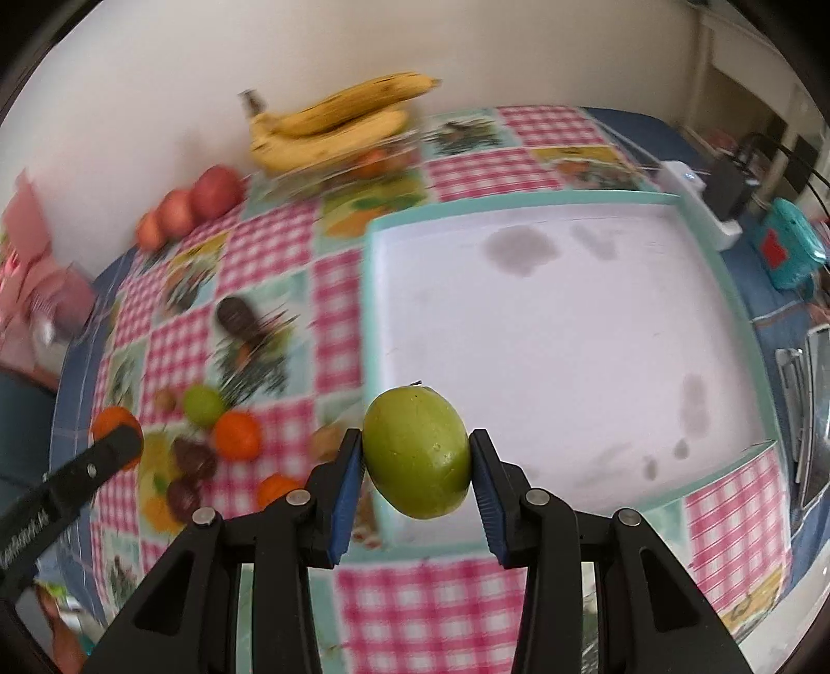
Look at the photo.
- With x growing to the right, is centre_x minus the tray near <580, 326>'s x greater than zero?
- No.
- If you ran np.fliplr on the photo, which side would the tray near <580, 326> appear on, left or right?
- Left.
